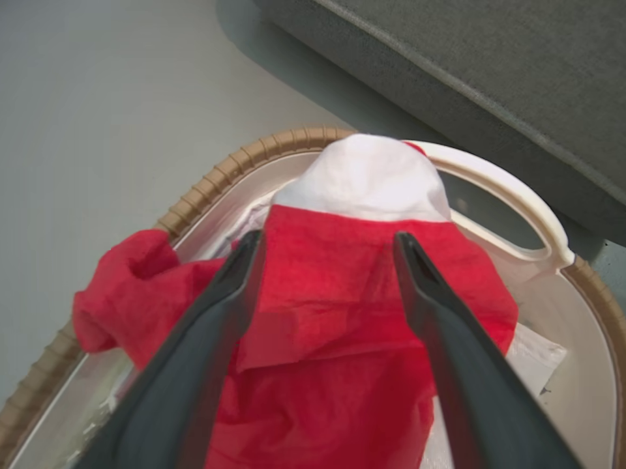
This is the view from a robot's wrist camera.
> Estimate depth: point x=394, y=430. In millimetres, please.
140 millimetres
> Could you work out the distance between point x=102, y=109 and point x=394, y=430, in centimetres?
36.7 centimetres
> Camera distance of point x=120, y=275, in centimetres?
10.6 centimetres
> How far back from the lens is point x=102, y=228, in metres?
0.275 metres
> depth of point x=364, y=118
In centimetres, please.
35.5 centimetres
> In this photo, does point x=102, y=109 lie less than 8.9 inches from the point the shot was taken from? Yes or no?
No
